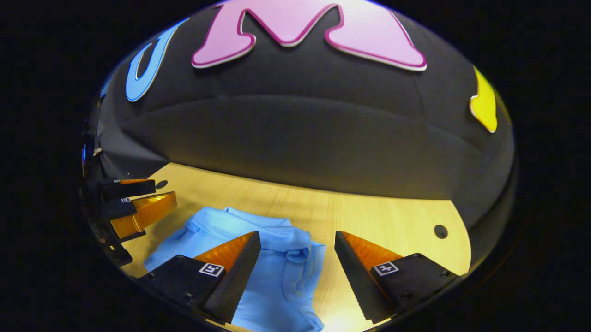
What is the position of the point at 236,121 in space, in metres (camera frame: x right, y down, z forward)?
(-0.113, -0.103, 0.250)

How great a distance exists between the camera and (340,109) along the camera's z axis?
195 millimetres

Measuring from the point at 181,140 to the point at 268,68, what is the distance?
0.35m

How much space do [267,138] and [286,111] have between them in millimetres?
74

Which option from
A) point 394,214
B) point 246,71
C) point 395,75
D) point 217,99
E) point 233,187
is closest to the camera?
point 395,75

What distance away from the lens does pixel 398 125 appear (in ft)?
0.60

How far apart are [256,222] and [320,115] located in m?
0.26

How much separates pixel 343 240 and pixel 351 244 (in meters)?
0.01

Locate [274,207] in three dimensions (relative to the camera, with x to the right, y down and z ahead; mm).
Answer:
(-51, 97, 324)

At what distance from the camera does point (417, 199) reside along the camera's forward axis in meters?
0.31

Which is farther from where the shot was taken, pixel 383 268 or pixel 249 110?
pixel 249 110

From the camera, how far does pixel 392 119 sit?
7.09 inches

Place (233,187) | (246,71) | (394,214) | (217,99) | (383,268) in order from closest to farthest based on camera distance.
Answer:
(383,268) → (246,71) → (217,99) → (394,214) → (233,187)

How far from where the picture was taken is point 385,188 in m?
0.30

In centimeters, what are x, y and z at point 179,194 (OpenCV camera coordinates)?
(-35.2, 8.6, 33.8)

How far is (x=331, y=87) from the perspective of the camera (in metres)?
0.17

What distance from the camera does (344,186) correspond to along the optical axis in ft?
1.08

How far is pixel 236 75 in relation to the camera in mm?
177

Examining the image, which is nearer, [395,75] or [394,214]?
[395,75]

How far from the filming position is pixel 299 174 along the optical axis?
1.082 feet

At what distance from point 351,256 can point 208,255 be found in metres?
0.11

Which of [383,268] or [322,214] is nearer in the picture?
[383,268]
